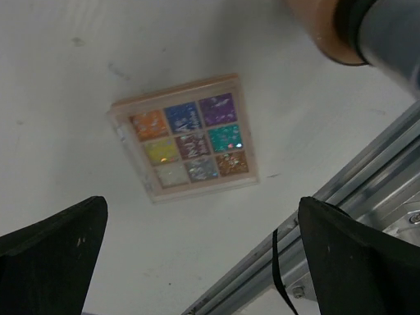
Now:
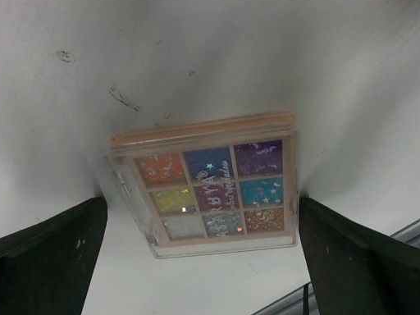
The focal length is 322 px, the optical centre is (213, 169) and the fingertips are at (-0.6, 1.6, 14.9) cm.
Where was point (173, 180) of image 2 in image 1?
[159, 133]
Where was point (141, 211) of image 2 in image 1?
[138, 163]
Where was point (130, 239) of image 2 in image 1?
[133, 191]
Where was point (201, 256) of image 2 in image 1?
[188, 199]
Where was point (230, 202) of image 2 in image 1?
[203, 149]
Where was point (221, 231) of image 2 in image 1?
[200, 177]
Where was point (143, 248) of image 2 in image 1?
[142, 196]
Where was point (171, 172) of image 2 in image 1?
[157, 127]
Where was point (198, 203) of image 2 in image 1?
[180, 152]
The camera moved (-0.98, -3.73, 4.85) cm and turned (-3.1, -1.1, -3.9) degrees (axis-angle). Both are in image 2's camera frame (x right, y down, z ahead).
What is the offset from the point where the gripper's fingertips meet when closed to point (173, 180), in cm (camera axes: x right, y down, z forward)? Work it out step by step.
In image 1: (159, 133)
Lens distortion: small
With the camera's turn undone = (159, 133) rotated by (3.1, 1.1, 3.9) degrees = (168, 112)
Disparity in y = 112 - 180 = -68 px
Pixels from centre = 112 - 169 = -57 px
Depth = (focal length · move down - pixels from centre · move ahead) / disparity = (322 · (-3.73) - (-57) · 4.85) / (-68) = (-1201.06 - (-276.45)) / (-68) = -924.61 / (-68) = 13.6 cm
Right of the camera = (x - centre x) · depth / focal length = (173 - 213) · 13.6 / 322 = -1.7 cm
Down from the camera = (y - centre y) · depth / focal length = (180 - 169) · 13.6 / 322 = 0.5 cm
Offset = (right, down, depth) - fingertips = (-1.7, 0.5, 13.6) - (-0.6, 1.6, 14.9) = (-1.1, -1.1, -1.3) cm
If I closed now, would that point be between the fingertips? no
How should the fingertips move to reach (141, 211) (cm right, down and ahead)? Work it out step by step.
In image 1: (138, 163)
Lens distortion: small
With the camera's turn undone = (138, 163) rotated by (3.1, 1.1, 3.9) degrees = (145, 141)
Disparity in y = 141 - 211 = -70 px
Pixels from centre = 141 - 169 = -28 px
Depth = (focal length · move down - pixels from centre · move ahead) / disparity = (322 · (-3.73) - (-28) · 4.85) / (-70) = (-1201.06 - (-135.8)) / (-70) = -1065.26 / (-70) = 15.2 cm
Right of the camera = (x - centre x) · depth / focal length = (141 - 213) · 15.2 / 322 = -3.4 cm
Down from the camera = (y - centre y) · depth / focal length = (211 - 169) · 15.2 / 322 = 2.0 cm
Offset = (right, down, depth) - fingertips = (-3.4, 2.0, 15.2) - (-0.6, 1.6, 14.9) = (-2.8, 0.4, 0.3) cm
If I closed now, would that point be between the fingertips? maybe
